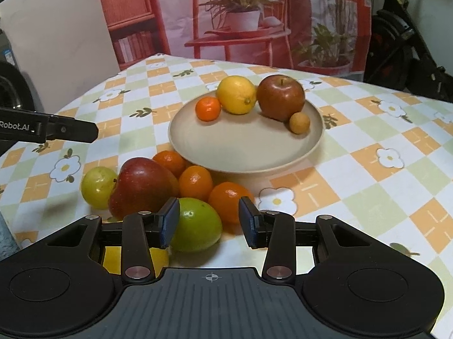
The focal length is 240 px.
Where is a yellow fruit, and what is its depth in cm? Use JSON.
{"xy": [235, 91], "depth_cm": 31.8}
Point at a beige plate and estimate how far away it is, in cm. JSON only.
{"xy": [249, 143], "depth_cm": 29.5}
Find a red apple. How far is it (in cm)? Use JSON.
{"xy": [280, 95], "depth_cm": 29.1}
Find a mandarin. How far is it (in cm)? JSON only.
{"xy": [224, 197], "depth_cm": 20.0}
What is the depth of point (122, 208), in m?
0.185
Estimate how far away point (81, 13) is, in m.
0.945
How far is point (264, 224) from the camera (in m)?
0.098
